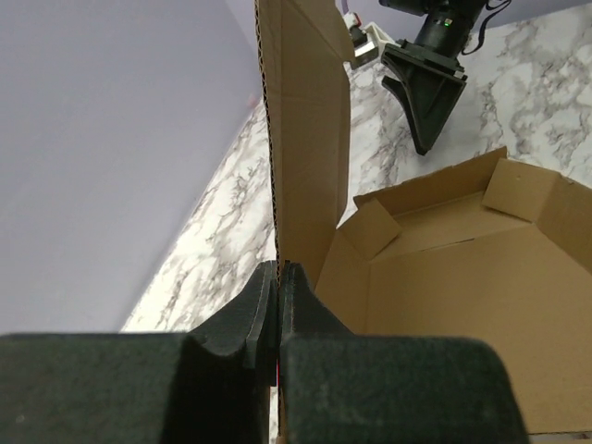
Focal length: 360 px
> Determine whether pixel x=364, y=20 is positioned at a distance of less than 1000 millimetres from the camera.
yes
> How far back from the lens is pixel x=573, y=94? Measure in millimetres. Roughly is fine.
Depth: 459 millimetres.
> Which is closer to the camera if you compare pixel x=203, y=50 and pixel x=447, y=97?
Pixel x=447, y=97 is closer.
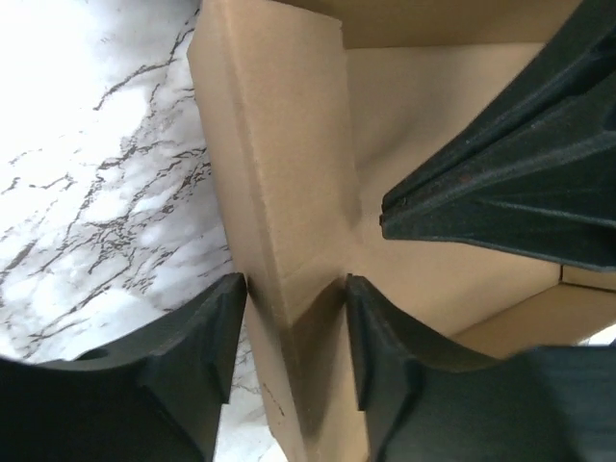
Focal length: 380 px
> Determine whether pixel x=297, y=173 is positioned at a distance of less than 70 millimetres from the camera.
no
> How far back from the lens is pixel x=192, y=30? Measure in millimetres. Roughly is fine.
Depth: 155 millimetres.
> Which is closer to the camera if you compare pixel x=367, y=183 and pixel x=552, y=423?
Pixel x=552, y=423 is closer.
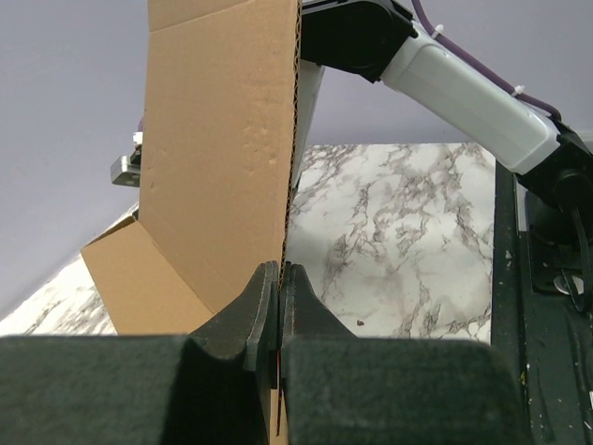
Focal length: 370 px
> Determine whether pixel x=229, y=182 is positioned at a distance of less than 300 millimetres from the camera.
yes
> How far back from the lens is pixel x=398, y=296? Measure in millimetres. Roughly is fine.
Depth: 455 millimetres.
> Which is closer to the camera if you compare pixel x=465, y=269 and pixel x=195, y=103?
Pixel x=195, y=103 is closer.
